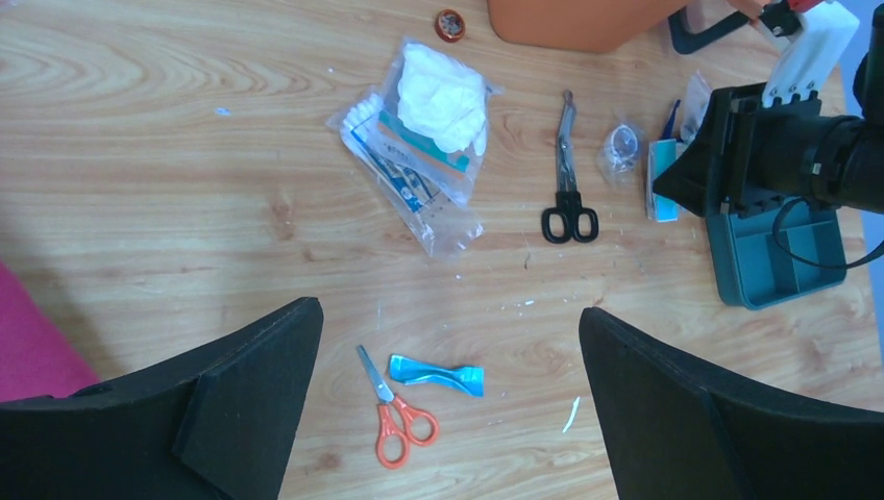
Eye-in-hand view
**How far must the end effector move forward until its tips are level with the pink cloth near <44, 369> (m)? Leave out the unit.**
0.009

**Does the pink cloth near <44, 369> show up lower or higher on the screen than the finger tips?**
lower

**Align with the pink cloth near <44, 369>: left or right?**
left

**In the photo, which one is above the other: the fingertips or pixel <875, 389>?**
the fingertips

